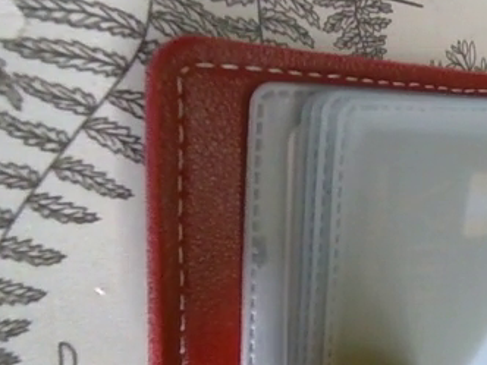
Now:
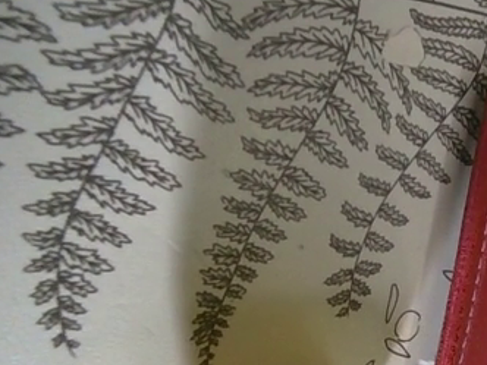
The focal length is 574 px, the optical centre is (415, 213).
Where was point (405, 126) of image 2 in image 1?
[17, 127]
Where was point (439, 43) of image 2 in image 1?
[51, 1]
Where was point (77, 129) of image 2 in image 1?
out of view
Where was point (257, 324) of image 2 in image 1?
out of view
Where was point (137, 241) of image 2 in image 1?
out of view
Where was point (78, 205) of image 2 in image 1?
out of view
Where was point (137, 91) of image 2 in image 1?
out of view
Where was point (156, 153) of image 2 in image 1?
out of view
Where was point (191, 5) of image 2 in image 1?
out of view
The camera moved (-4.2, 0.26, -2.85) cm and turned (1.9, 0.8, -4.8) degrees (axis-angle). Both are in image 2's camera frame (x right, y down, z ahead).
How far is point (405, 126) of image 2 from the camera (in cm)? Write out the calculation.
In image 1: (17, 127)
Lens distortion: too large to triangulate
Estimated depth ≈ 9.0 cm
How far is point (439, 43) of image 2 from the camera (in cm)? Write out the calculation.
In image 1: (51, 1)
Lens distortion: too large to triangulate
Estimated depth ≈ 9.0 cm
